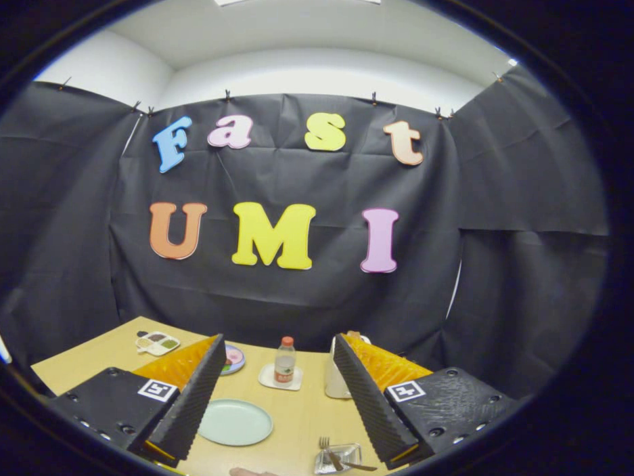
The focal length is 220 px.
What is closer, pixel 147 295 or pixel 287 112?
pixel 147 295

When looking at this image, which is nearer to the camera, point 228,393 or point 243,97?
point 228,393

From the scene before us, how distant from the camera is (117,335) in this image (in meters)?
0.52

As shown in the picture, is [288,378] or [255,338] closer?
[288,378]

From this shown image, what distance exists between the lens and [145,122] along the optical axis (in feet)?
2.90

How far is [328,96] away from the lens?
97.1cm

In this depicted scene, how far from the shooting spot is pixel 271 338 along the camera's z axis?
2.868ft

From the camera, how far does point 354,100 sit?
978 millimetres

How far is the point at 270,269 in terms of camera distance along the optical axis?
0.91 m

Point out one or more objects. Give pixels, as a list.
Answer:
- small shiny tray (337, 459)
- table (305, 416)

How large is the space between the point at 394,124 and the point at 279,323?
4.143 ft

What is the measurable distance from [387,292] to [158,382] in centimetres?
96.6

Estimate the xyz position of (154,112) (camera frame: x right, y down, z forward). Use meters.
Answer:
(-1.032, -1.002, 0.900)

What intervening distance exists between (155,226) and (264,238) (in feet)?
1.90

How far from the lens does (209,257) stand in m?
0.89

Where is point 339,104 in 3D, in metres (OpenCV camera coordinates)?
(0.156, -0.833, 0.974)

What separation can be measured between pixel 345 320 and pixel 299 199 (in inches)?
25.38

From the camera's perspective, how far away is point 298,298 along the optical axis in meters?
0.89
